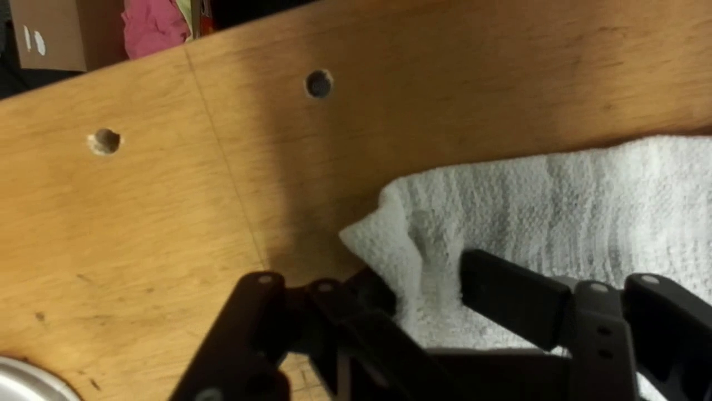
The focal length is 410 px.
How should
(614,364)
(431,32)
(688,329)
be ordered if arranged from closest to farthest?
1. (614,364)
2. (688,329)
3. (431,32)

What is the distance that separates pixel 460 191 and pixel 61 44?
3.206 feet

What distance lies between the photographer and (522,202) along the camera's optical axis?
142mm

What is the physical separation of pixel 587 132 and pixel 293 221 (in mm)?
111

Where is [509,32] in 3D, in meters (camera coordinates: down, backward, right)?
(-0.057, -0.136, 0.051)

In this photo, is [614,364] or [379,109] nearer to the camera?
[614,364]

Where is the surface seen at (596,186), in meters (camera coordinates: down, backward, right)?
(-0.006, -0.140, 0.082)

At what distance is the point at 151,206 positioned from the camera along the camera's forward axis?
157 mm

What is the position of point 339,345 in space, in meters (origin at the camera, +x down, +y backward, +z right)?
(0.034, -0.096, -0.004)

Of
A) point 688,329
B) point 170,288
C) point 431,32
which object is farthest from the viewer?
point 170,288

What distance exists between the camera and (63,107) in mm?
148

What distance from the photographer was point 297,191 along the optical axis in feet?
0.51

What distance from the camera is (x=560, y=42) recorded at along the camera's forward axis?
0.448ft

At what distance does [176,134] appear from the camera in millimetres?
150

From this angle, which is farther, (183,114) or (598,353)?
(183,114)

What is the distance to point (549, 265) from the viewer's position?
14.6 cm

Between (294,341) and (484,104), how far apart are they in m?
0.10

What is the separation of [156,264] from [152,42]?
3.129 ft

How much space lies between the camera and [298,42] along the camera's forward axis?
13.9 centimetres

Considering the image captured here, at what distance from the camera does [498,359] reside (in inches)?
3.69

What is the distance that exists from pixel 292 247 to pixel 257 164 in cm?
3.5

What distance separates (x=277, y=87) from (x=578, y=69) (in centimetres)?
10.3

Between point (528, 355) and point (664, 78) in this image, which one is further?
point (664, 78)
